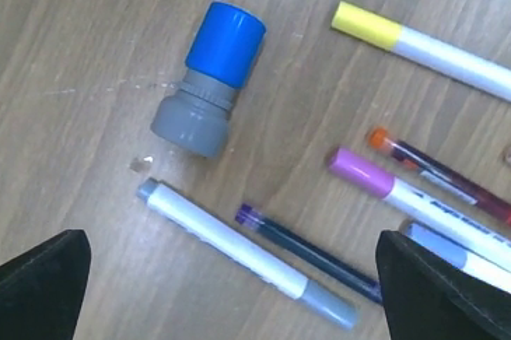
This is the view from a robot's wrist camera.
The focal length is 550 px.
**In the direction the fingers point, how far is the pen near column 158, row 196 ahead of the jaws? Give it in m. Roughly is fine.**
0.08

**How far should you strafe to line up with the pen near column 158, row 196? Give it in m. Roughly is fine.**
left: 0.04

